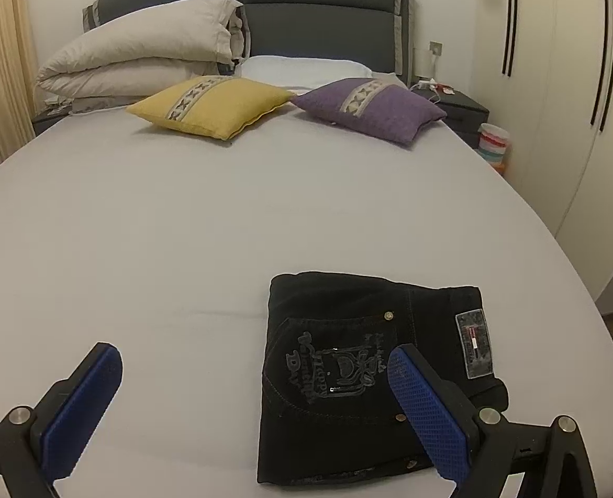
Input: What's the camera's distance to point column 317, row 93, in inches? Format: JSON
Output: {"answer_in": 41.2}
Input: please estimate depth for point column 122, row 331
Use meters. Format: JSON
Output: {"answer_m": 0.376}
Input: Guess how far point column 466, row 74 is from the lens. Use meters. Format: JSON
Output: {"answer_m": 2.087}
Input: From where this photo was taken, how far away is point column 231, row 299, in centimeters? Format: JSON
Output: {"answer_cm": 43.9}
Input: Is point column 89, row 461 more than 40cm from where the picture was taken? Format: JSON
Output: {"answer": false}
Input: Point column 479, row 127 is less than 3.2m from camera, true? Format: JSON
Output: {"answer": true}
